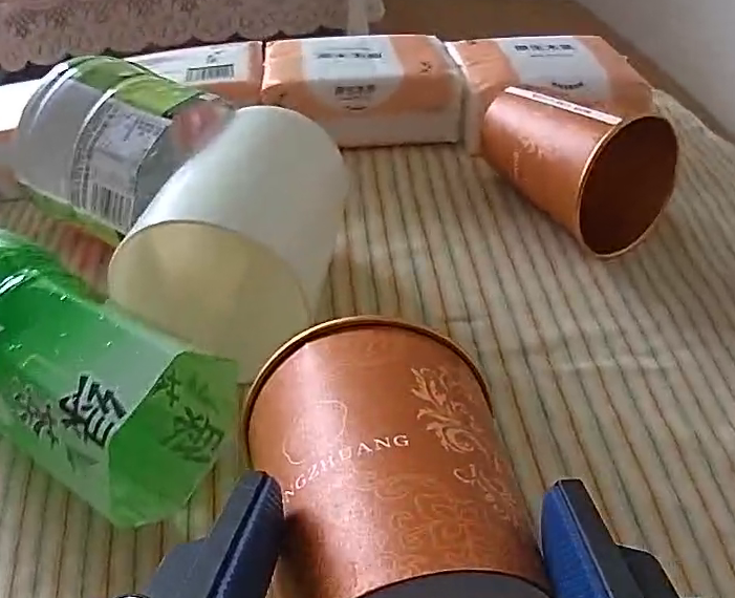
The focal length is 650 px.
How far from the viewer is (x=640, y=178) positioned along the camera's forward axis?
0.309 meters

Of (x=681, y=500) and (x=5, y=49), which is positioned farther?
(x=5, y=49)

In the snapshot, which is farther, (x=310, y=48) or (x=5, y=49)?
(x=5, y=49)

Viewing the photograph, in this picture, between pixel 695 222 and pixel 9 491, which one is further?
pixel 695 222

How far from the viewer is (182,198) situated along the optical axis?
206 mm

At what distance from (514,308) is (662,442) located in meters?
0.086

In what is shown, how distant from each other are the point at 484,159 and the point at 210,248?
195 mm

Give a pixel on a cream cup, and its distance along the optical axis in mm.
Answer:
[237,233], 196 mm

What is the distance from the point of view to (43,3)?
0.887 meters

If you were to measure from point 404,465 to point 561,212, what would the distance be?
0.196 m

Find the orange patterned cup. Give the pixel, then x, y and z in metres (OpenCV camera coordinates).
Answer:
(400,506), at (0.006, 0.037, 0.112)

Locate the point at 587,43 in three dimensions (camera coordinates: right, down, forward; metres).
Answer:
(0.139, -0.165, 0.374)

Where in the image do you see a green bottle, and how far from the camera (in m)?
(74, 380), 0.169 m

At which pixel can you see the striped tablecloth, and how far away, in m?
[725,401], 0.232 m

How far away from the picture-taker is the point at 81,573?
0.598 ft

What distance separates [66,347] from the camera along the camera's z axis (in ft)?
0.576

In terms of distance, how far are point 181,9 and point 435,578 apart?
1036 millimetres

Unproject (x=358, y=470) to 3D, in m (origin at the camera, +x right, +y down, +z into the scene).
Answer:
(-0.002, 0.033, 0.122)

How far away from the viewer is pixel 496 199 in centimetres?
33.6

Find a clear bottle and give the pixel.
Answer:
[106, 149]

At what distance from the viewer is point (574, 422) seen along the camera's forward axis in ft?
0.748

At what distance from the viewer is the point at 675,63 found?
124.7 cm
